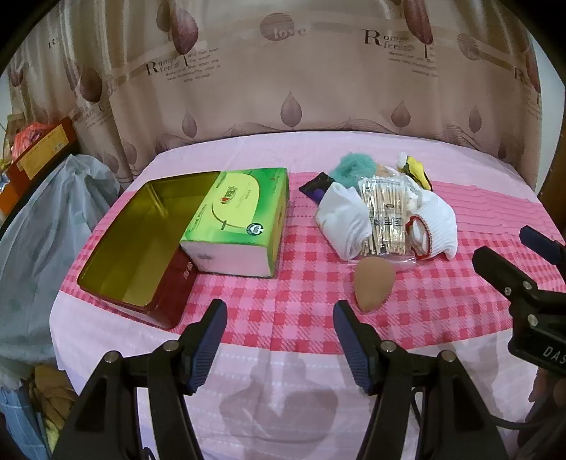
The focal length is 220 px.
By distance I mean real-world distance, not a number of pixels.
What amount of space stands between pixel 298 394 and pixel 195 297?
155 millimetres

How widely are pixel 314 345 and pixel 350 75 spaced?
53.2 centimetres

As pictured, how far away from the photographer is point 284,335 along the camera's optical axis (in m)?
0.19

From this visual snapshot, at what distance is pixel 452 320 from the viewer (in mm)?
167

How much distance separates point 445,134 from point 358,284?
1.814 ft

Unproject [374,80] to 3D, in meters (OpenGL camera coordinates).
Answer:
(0.220, 0.380, -0.362)

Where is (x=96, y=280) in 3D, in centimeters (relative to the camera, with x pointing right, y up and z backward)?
(-28.3, -5.7, -24.4)

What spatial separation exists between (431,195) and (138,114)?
73.5cm

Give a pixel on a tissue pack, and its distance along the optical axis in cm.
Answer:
(237, 219), 21.3 cm

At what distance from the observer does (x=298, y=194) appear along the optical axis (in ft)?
1.09

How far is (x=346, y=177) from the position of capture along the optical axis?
0.30 meters

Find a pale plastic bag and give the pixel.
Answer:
(46, 230)

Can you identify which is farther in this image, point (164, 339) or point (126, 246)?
point (126, 246)

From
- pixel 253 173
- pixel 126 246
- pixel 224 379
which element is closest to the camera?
pixel 224 379

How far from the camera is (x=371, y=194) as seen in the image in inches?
9.54

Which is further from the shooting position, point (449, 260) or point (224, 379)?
point (449, 260)

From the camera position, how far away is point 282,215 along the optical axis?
263mm

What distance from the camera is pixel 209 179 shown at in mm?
332

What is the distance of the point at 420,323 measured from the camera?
17.6 cm
